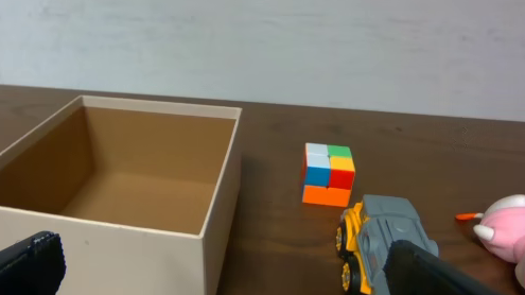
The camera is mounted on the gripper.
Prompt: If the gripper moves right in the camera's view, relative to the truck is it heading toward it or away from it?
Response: toward it

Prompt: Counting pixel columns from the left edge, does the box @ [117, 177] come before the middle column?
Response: yes

